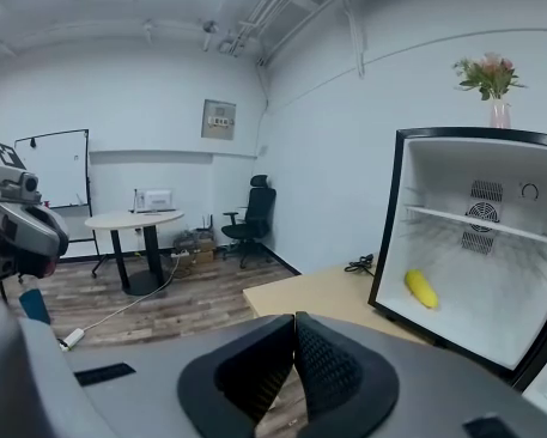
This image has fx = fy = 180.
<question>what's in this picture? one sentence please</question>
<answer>a robot gripper is in a white-walled room with an open mini fridge holding a yellow item, a vase of flowers on top of the fridge, and a round table, office chair and whiteboard in the background.</answer>
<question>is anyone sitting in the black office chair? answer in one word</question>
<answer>no</answer>
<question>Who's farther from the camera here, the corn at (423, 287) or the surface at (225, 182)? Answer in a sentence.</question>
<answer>The surface at (225, 182) is deeper.</answer>
